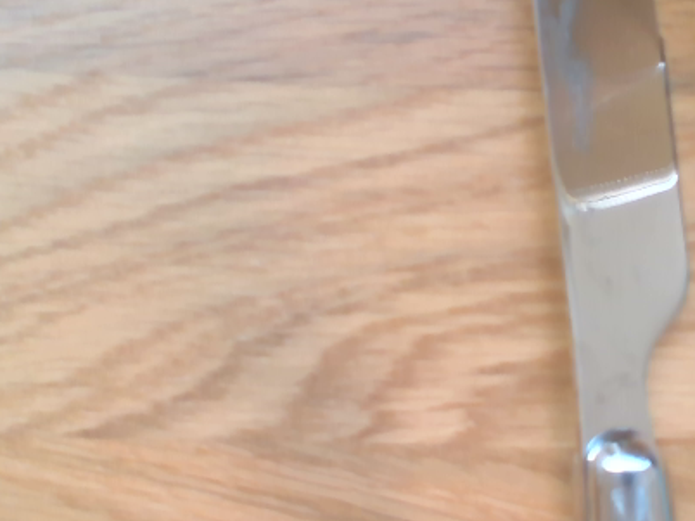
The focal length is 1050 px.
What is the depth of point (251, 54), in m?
0.157
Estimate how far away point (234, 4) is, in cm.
15.7
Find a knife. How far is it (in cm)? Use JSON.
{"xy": [605, 87], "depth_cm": 15.8}
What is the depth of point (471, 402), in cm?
15.8
